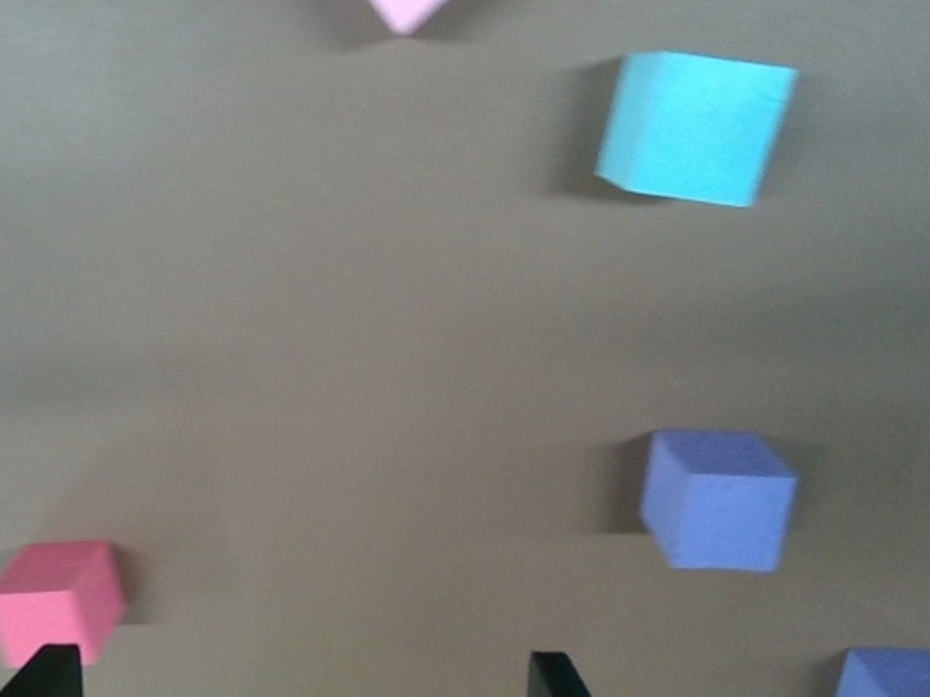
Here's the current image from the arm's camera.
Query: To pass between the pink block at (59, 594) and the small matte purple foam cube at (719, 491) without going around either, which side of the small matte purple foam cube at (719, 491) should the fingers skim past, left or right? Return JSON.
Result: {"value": "left"}
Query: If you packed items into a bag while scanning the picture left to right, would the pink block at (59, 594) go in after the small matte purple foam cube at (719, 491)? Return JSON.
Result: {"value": "no"}
